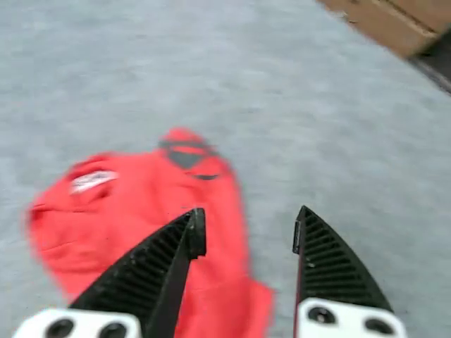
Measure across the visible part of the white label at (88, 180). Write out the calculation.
Actual size ~ 3.6 cm
Endpoints: (72, 187), (112, 171)
Size in pixels = sqrt((112 - 72)**2 + (187 - 171)**2) = 43 px
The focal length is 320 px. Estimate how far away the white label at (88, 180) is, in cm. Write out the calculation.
Depth = focal length * actual size / size in pixels = 320 * 3.6 / 43 = 26.8 cm
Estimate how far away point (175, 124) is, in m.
0.32
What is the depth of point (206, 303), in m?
0.27
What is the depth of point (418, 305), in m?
0.27
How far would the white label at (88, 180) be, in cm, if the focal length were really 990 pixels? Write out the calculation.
Depth = focal length * actual size / size in pixels = 990 * 3.6 / 43 = 82.9 cm
